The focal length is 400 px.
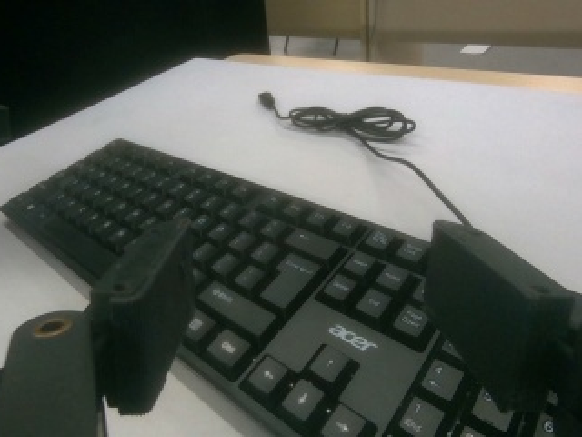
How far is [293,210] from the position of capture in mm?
255

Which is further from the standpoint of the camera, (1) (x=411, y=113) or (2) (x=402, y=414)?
(1) (x=411, y=113)

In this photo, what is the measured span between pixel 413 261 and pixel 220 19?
29.91 inches

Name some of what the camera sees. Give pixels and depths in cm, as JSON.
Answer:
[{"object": "white table", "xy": [544, 192], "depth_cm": 27.1}, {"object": "black keyboard", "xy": [228, 264], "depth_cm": 22.5}]

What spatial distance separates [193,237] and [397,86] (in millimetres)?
313

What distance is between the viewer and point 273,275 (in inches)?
8.54

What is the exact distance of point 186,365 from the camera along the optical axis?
0.657 ft

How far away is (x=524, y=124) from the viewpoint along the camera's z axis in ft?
1.130

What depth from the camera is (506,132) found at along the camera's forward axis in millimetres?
338

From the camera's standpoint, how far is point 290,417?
0.157 metres

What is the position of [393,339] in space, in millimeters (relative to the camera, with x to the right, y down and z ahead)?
(46, 54, 180)

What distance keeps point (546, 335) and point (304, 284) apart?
148 millimetres

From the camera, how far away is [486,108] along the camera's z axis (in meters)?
0.379

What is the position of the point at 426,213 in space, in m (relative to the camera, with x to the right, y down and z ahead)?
(0.091, -0.003, 0.270)

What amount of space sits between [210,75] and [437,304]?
57.0cm

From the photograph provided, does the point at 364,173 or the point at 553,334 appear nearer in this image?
the point at 553,334

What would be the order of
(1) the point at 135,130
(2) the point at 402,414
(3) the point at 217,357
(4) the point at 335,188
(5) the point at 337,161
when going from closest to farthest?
(2) the point at 402,414, (3) the point at 217,357, (4) the point at 335,188, (5) the point at 337,161, (1) the point at 135,130

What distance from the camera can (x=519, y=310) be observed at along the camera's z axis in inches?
2.51
